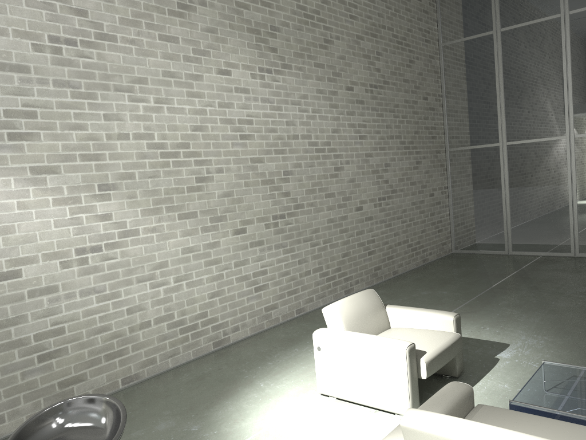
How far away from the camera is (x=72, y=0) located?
4262 millimetres

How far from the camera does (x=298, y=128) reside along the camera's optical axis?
21.2ft

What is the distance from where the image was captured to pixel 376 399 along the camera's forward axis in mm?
3659

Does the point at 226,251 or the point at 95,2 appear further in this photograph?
the point at 226,251

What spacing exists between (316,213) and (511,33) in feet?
16.8

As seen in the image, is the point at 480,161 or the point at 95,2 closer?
the point at 95,2

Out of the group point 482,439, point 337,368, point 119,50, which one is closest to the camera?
point 482,439

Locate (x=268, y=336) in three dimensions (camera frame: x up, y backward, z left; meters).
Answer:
(-1.31, -5.72, 0.27)

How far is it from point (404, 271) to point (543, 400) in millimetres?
5397

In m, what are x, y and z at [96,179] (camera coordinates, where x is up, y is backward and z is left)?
(0.35, -4.40, 1.71)

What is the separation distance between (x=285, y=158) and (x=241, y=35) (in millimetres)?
1518

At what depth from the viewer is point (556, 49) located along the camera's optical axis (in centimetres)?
837

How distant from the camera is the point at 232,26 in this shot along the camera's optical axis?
18.5ft

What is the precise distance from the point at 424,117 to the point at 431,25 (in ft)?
5.86

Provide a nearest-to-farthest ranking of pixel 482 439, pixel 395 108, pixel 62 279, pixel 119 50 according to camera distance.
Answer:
pixel 482 439 → pixel 62 279 → pixel 119 50 → pixel 395 108

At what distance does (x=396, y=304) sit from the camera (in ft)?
21.6

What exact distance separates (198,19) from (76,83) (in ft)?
5.26

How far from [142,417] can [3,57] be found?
2.96m

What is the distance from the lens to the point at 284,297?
6.22 meters

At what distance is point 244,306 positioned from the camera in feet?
18.8

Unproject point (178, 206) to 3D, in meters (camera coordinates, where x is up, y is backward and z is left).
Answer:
(0.13, -5.05, 1.14)

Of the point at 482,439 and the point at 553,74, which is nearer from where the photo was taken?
the point at 482,439

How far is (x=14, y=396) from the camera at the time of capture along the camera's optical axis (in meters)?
3.88
